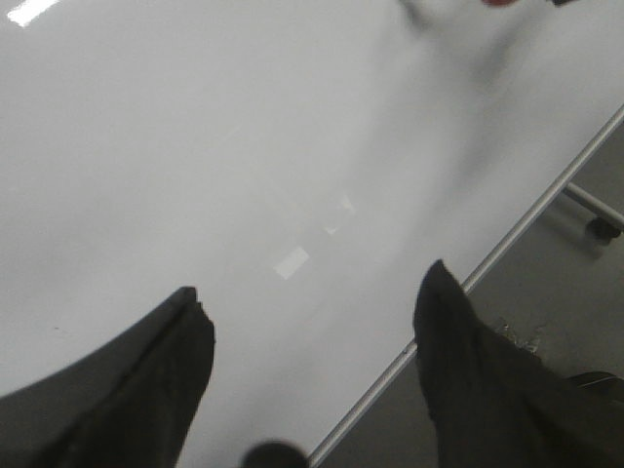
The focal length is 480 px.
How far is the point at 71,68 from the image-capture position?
25.9 cm

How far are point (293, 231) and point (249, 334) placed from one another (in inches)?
3.42

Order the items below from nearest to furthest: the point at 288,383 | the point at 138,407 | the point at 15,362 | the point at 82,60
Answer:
the point at 138,407, the point at 82,60, the point at 15,362, the point at 288,383

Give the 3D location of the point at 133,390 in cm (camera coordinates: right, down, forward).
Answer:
(-2.8, 2.8, 7.5)

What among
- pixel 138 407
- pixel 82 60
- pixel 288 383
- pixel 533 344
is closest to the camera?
pixel 138 407

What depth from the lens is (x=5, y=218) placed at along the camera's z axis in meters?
0.263

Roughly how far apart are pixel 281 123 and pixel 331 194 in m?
0.072

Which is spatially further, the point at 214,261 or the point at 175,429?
the point at 214,261

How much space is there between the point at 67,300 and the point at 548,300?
1.152m

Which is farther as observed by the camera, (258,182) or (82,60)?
(258,182)

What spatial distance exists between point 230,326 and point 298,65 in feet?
0.638

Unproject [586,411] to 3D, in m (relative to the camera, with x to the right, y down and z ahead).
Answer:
(0.038, 0.028, 0.067)

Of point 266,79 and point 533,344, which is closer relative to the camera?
point 266,79

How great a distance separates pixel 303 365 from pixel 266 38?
0.857 feet

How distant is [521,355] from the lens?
8.3 cm

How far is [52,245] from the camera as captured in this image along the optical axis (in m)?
0.279

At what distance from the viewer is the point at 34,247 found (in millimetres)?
274

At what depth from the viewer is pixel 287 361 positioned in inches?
15.56

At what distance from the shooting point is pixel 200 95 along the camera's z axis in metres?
0.299

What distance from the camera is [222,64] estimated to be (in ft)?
0.986

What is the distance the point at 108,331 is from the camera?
1.020 ft

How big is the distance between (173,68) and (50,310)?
0.532ft

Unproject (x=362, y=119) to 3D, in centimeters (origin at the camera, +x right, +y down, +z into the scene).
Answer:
(3.8, -7.1, 36.6)
